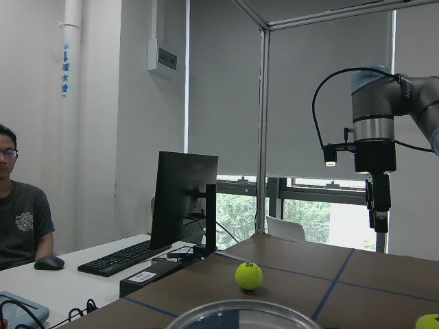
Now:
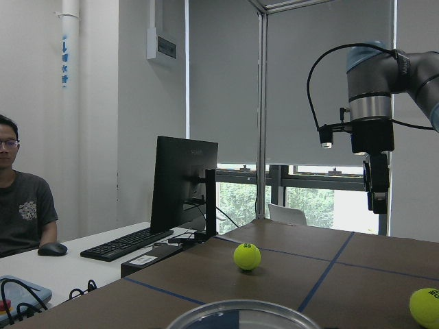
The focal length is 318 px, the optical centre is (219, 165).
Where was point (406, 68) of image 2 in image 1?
[409, 92]
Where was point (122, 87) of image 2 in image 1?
[122, 97]
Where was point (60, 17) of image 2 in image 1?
[62, 27]
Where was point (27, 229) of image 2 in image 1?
[23, 240]
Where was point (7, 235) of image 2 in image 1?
[3, 247]
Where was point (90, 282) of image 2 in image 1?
[89, 301]
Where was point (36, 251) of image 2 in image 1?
[32, 264]
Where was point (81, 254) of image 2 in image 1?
[79, 269]
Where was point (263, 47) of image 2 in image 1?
[265, 63]
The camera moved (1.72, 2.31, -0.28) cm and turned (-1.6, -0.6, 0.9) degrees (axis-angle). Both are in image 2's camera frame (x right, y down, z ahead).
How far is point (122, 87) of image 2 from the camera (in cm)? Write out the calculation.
Same point in image 1: (122, 97)
Lens distortion: small
Without the rotation = (122, 97) rotated by (1.6, 0.6, -0.9) degrees = (124, 89)
Shift in x = 124 - 122 = 2 px, too small to triangulate
Depth by eye ~ 231.2 cm
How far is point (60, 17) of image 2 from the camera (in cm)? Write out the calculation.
Same point in image 1: (62, 27)
Lens distortion: small
Without the rotation = (62, 27) rotated by (1.6, 0.6, -0.9) degrees = (62, 20)
Shift in y = 20 - 17 = 3 px, too small to triangulate
Depth by eye ~ 239.0 cm
